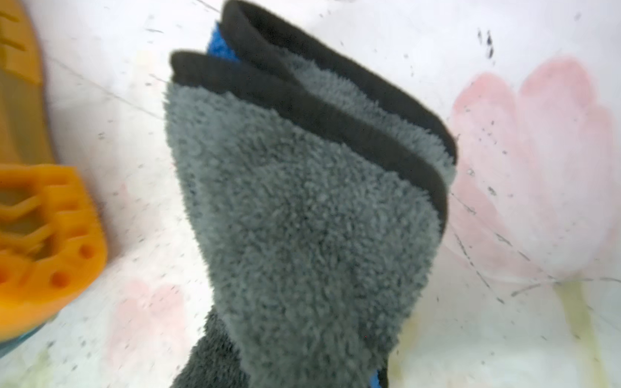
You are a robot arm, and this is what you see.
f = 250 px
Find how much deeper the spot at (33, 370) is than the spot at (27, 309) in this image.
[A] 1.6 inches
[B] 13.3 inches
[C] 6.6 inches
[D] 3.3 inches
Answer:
A
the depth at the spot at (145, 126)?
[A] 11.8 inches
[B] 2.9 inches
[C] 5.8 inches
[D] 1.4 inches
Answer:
C
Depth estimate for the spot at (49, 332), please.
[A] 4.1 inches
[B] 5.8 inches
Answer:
B
